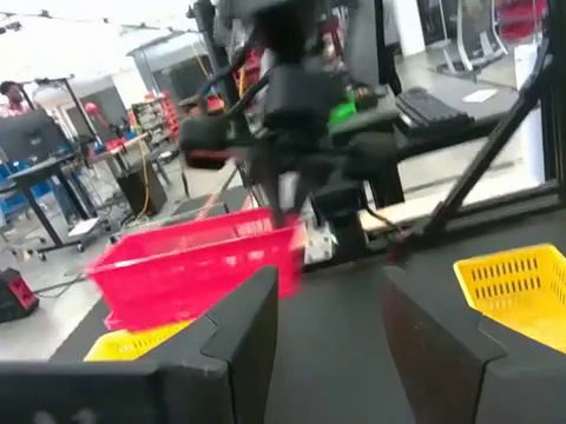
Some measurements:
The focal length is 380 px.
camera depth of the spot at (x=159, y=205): 453.2 centimeters
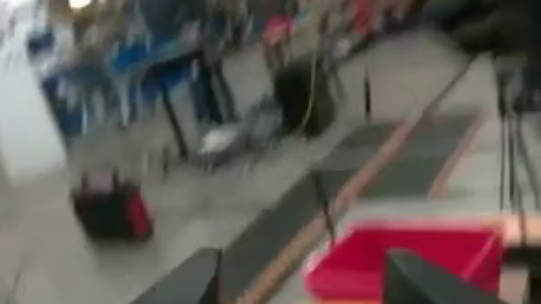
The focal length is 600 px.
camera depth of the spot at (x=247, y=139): 476.5 centimeters
